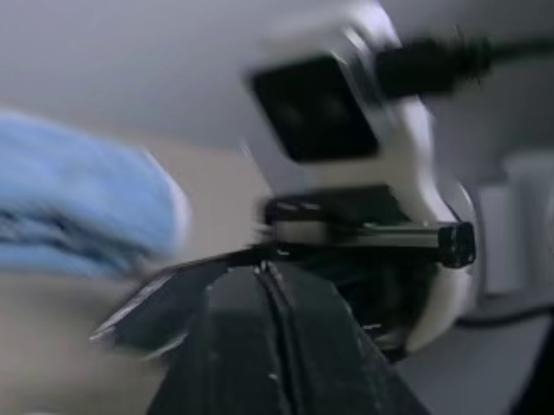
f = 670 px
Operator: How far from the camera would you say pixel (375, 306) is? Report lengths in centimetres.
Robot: 22.4 cm.
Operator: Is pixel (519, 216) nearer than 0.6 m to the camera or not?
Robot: Yes.
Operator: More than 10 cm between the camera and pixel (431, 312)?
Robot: Yes.
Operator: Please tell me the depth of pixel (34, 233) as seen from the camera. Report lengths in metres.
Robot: 0.362 m.
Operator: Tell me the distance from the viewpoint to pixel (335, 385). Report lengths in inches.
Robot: 2.7 in.
